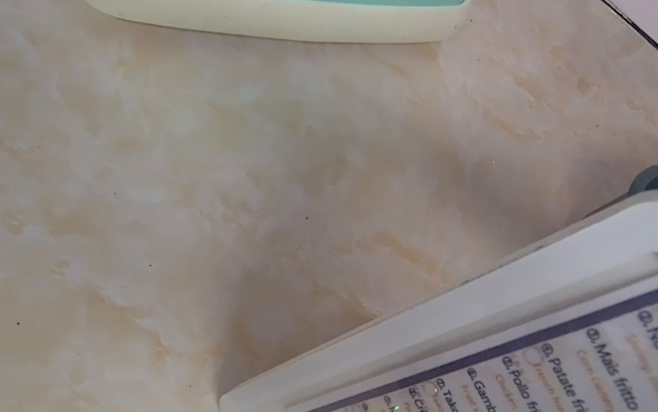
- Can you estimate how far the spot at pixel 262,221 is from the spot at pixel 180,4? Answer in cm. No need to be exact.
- 12 cm
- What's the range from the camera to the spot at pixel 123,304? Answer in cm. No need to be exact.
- 25 cm
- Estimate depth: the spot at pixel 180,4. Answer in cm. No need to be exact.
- 29 cm
